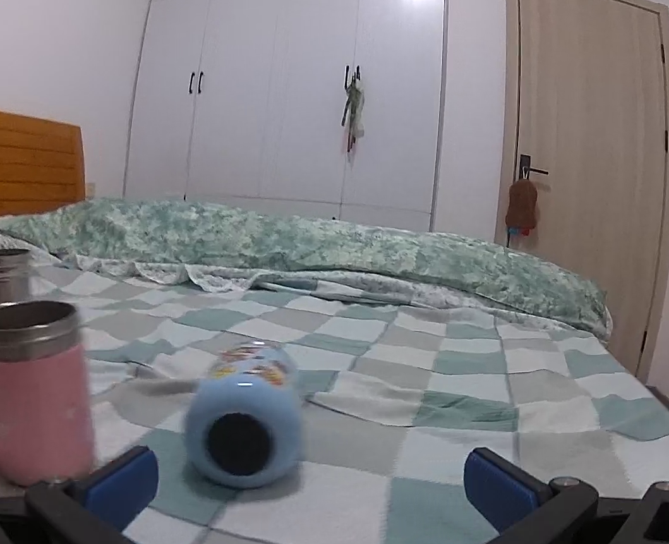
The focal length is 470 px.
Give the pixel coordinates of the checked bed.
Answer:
[470,390]

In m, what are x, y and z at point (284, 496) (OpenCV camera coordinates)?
(-0.033, 0.150, 0.288)

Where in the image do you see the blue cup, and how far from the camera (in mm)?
(244, 432), 285 mm

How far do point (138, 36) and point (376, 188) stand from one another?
70.38 inches

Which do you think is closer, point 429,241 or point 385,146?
point 429,241

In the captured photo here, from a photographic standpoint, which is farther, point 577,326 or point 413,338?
point 577,326

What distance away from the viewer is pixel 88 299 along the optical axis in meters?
0.851

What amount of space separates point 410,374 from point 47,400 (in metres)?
0.434

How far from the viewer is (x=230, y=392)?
290mm

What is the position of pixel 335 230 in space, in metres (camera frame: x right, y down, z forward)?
(0.002, -0.103, 1.173)

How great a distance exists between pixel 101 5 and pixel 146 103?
0.704 metres

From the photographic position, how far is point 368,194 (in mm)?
2320

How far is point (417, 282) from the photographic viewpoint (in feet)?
3.382

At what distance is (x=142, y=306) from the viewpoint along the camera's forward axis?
844 mm

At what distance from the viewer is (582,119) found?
2.056 meters

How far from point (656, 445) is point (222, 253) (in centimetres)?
102.3

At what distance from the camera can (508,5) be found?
81.66 inches

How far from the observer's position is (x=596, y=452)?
349 mm

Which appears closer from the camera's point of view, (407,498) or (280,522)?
(280,522)

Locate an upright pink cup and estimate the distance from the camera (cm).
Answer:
[37,396], 23.9 cm
